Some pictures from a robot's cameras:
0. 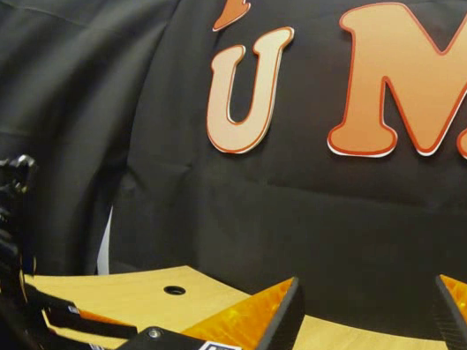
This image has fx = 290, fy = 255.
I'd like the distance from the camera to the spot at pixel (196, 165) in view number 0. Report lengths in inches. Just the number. 30.7
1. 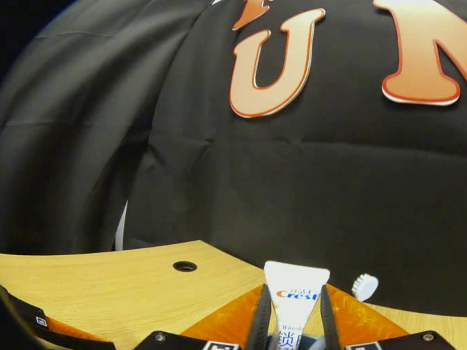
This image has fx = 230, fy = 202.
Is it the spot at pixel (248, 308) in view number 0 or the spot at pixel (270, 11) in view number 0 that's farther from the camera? spot at pixel (270, 11) in view number 0
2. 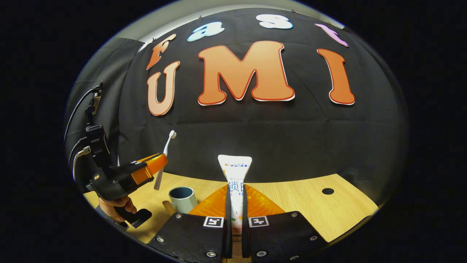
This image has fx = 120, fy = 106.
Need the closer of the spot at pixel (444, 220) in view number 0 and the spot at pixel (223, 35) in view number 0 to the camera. spot at pixel (444, 220) in view number 0
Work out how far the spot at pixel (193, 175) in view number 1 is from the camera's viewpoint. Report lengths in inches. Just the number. 25.5
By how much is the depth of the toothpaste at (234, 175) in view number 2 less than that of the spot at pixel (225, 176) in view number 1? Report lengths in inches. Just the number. 15.9
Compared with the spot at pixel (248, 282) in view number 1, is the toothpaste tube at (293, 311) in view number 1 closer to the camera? yes
